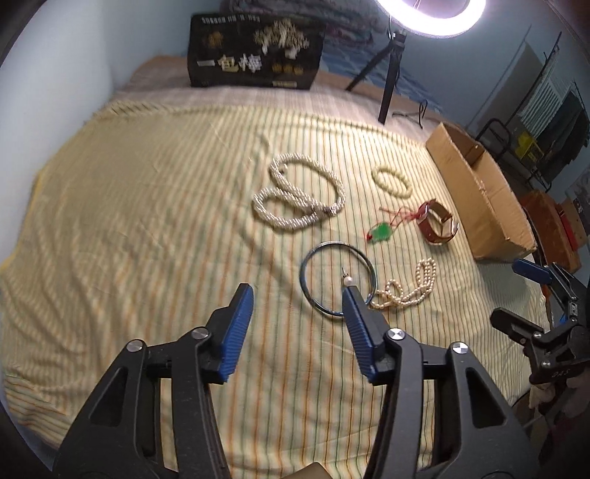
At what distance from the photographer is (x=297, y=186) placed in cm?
24.2

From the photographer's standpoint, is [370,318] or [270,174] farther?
[270,174]

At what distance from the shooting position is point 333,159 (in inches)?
11.04

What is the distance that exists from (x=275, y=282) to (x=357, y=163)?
19.4 centimetres

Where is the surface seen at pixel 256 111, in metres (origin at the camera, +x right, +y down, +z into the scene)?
(-0.057, -0.178, 0.297)

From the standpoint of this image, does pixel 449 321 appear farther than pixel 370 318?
Yes

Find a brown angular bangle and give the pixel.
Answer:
[438,227]

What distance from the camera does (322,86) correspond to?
41.4 cm

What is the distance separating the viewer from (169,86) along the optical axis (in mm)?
310

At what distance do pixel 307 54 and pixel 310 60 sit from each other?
0.013 meters

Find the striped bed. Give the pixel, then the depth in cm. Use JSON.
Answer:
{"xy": [129, 220], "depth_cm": 17.5}

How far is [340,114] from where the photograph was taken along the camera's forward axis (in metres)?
0.353

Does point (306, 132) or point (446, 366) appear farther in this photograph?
point (306, 132)

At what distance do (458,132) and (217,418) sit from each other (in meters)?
0.563

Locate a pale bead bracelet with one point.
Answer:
(390, 181)

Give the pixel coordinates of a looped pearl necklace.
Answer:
(298, 199)

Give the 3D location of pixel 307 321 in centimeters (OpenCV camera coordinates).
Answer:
(1.0, 7.1, 17.4)

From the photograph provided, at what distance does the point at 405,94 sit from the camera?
610mm

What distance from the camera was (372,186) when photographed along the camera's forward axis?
0.268 meters

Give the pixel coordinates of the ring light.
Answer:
(428,20)

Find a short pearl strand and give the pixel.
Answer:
[422,289]

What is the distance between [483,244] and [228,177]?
338mm

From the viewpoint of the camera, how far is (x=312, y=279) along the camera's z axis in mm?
193
